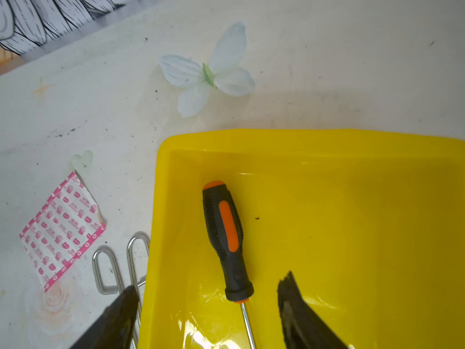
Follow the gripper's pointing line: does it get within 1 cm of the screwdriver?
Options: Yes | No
No

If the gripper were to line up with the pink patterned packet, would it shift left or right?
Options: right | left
left

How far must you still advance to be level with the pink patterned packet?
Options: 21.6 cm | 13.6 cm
13.6 cm

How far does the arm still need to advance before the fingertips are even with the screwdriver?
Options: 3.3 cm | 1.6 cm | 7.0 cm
7.0 cm

